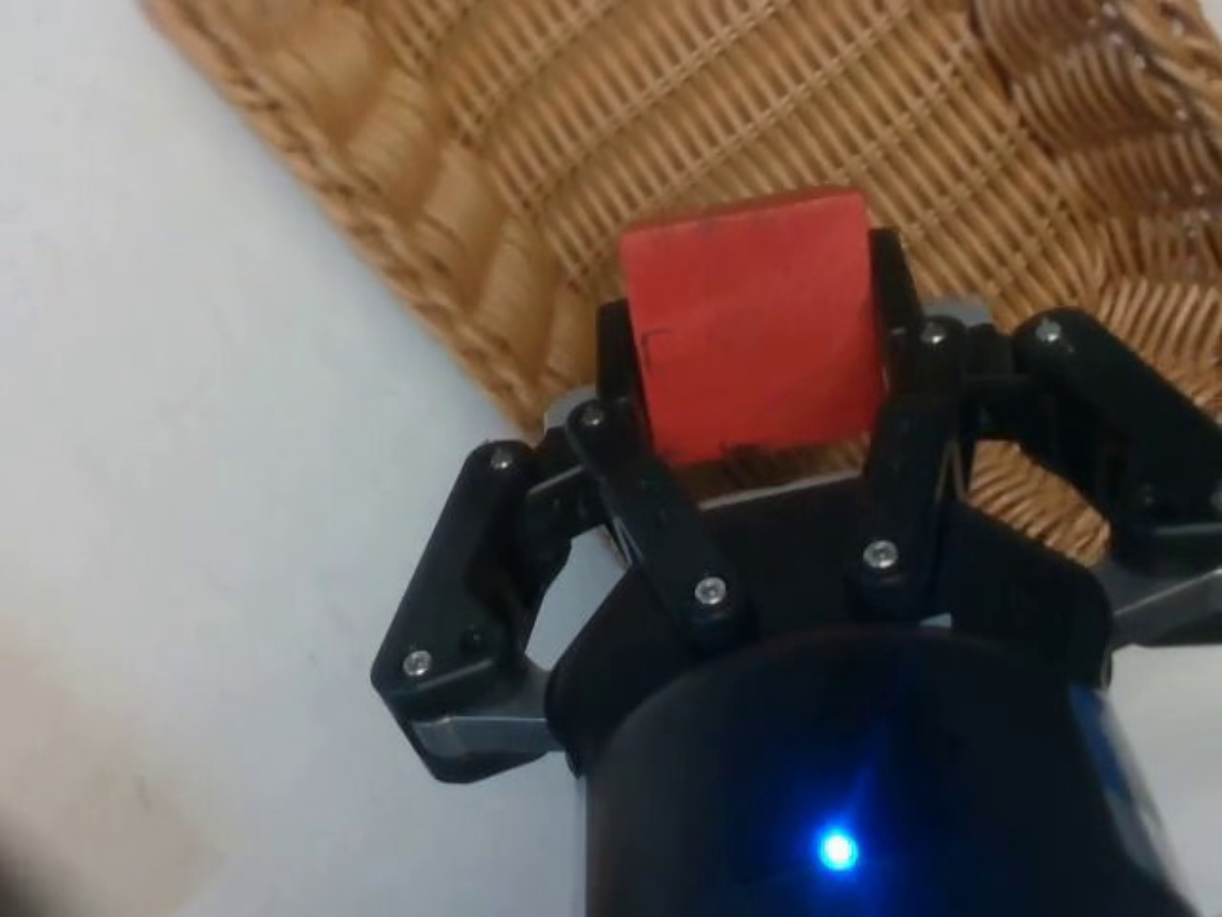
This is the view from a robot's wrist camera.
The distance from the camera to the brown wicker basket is 0.32 metres.
